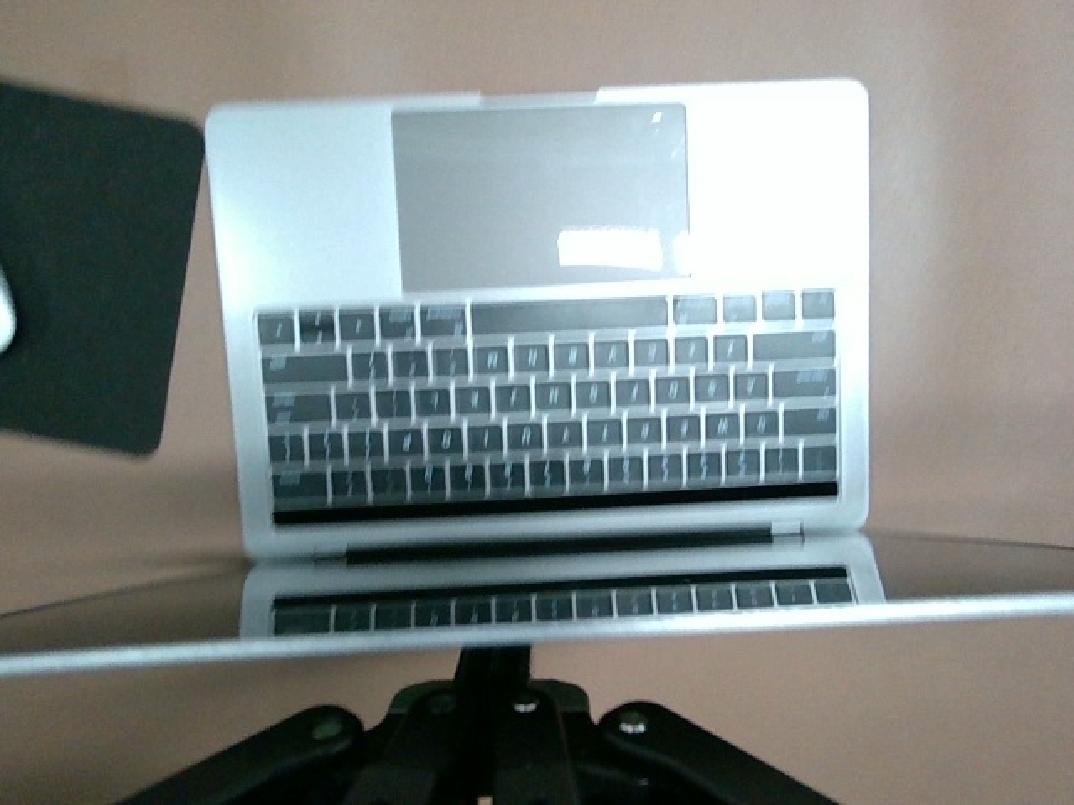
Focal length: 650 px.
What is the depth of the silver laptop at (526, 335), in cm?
30.8
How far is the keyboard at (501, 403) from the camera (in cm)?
31.0
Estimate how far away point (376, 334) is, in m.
0.303
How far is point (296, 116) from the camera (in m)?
0.294
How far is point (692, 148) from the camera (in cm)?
30.0
